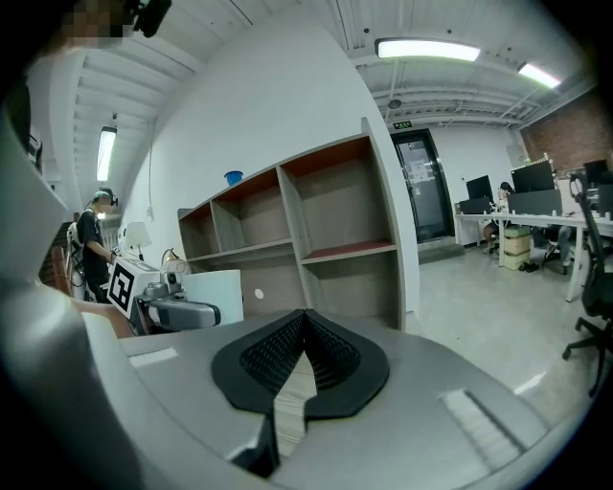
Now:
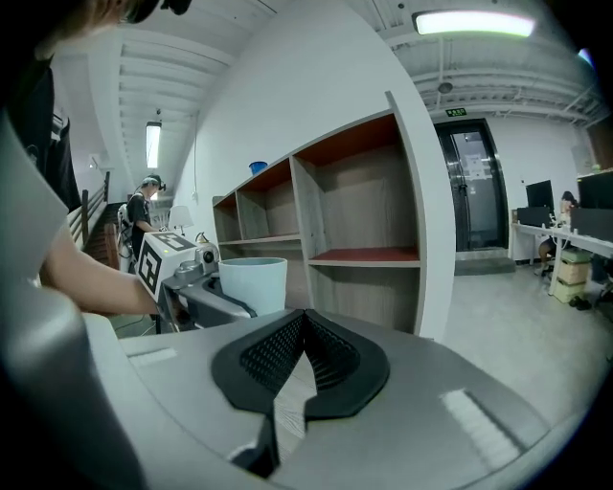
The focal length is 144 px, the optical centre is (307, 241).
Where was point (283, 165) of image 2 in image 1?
[266, 175]
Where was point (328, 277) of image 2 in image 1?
[314, 275]
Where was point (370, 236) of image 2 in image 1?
[348, 234]
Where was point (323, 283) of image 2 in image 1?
[312, 281]
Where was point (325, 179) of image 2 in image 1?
[303, 188]
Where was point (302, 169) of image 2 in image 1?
[286, 179]
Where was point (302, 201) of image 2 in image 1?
[290, 207]
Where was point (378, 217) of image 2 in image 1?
[354, 218]
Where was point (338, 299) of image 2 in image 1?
[324, 294]
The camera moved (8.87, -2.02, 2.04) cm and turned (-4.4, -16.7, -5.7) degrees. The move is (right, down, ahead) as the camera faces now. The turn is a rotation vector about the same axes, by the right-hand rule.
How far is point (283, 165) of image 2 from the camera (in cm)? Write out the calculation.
In image 1: (266, 175)
Lens distortion: too large to triangulate
Depth by eye: about 37.6 cm
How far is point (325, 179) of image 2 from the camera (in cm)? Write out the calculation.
In image 1: (303, 188)
Lens distortion: small
With the camera's turn undone = (303, 188) rotated by (4.4, 16.7, 5.7) degrees = (353, 175)
Parallax in x = 353 - 325 = 28 px
Pixels from centre = 353 - 307 = 46 px
Depth = (focal length * move right - pixels from centre * move ahead) / parallax = (144 * 8.87 - 46 * 2.04) / 28 = (1277.28 - 93.84) / 28 = 1183.44 / 28 = 42.3 cm
